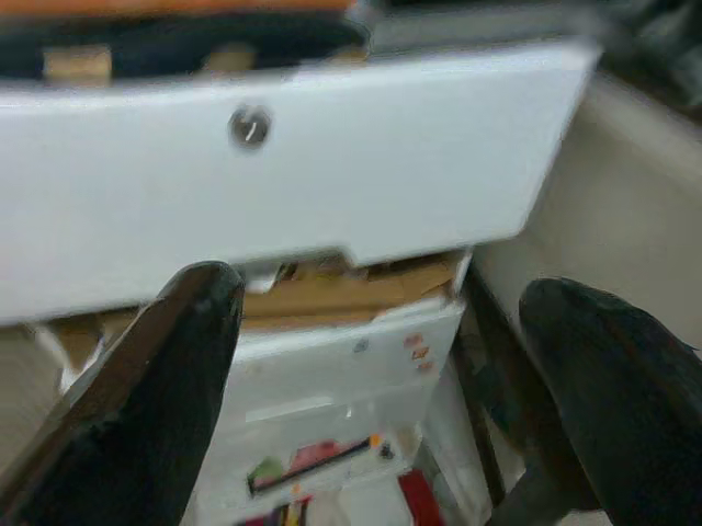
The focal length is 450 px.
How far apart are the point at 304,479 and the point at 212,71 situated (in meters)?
0.664

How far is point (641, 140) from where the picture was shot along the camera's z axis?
0.266 metres

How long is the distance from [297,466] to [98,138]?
61.0 cm

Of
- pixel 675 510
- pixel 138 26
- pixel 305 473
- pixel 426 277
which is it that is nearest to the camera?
pixel 675 510

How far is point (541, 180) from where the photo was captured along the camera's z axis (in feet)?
1.097

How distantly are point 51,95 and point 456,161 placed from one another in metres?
0.232

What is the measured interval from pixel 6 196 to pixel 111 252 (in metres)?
0.061

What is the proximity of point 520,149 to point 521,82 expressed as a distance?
0.050m

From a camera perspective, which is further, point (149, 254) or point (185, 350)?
point (149, 254)

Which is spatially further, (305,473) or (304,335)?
(305,473)

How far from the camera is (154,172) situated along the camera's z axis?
24.8 centimetres

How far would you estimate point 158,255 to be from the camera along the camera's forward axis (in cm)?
29.1

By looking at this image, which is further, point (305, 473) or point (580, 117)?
point (305, 473)

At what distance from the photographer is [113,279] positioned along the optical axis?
29.6cm

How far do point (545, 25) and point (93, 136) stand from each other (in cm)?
25.9

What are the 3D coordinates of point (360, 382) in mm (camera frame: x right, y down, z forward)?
(7, 144, 529)

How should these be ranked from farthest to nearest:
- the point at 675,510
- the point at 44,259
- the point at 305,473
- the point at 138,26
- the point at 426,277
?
the point at 305,473, the point at 426,277, the point at 44,259, the point at 138,26, the point at 675,510

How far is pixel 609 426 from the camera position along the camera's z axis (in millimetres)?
72

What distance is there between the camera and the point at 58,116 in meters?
0.217

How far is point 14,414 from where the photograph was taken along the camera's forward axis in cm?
35.4

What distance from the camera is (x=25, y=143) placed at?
0.724 feet

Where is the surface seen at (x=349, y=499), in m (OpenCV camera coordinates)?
(-0.009, 0.408, 0.762)

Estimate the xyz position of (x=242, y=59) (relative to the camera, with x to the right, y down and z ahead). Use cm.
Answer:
(-5.7, -10.4, 22.9)
